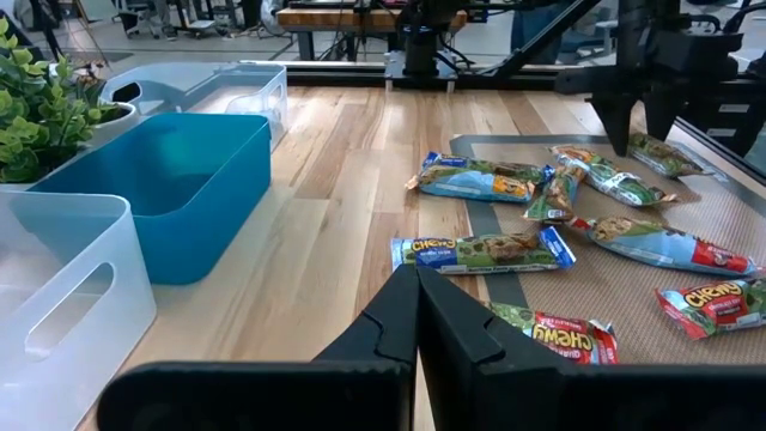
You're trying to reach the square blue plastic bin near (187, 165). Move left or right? left
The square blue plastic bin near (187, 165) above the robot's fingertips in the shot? yes
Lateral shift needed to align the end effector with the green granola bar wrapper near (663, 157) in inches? 11.8 in right
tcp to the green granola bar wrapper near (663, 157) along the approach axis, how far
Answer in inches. 13.1 in
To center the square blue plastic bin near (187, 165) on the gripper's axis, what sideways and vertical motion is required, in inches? 9.1 in left / 1.3 in down
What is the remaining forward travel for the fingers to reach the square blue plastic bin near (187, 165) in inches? 12.6 in
